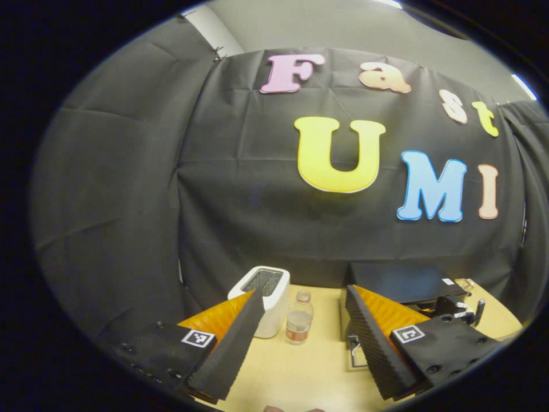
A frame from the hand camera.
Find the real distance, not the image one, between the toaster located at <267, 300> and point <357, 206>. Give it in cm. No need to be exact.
47 cm.
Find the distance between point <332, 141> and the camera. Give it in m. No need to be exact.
0.62 m.
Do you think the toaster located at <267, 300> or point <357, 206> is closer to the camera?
The toaster located at <267, 300>.
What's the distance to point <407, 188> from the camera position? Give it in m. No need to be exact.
0.55 m.
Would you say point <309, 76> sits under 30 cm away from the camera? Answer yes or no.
No.
